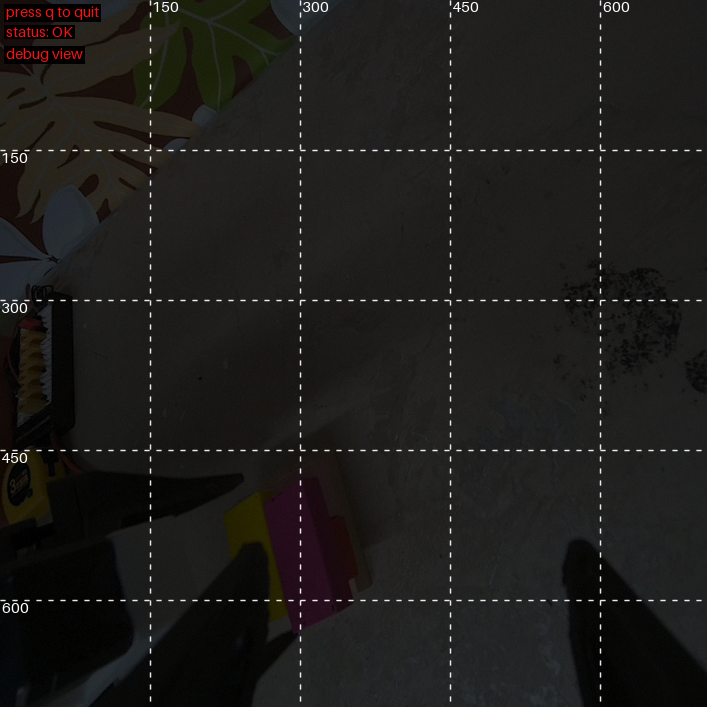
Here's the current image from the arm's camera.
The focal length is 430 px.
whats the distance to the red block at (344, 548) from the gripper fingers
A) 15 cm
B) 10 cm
A
